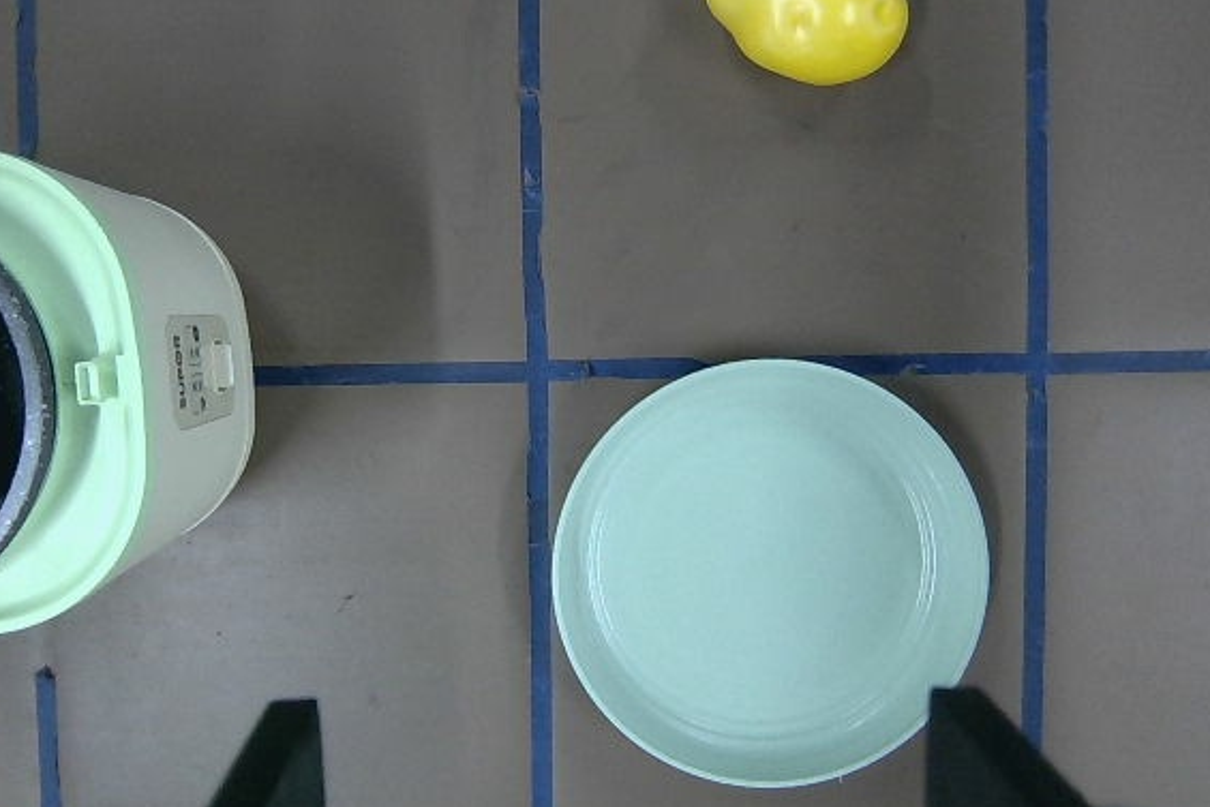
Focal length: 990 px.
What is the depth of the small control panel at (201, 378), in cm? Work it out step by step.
Physical size ≈ 4.2 cm
Edge pixels: (199, 316), (204, 423)
Size in the image = √((204 − 199)² + (423 − 316)²) = 107 px
Distance from the camera = focal length × physical size ÷ size in the image = 990 × 4.2 ÷ 107 = 38.9 cm
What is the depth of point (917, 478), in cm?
46.0
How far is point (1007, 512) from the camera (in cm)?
47.2
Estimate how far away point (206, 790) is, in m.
0.49
